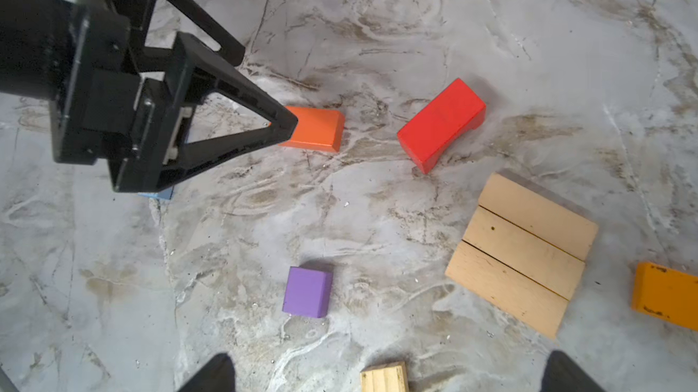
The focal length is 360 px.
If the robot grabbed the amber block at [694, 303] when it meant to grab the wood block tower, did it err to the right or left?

Right.

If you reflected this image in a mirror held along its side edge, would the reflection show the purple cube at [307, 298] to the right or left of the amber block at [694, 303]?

Right.

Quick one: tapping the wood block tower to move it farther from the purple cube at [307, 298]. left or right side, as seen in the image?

Left.

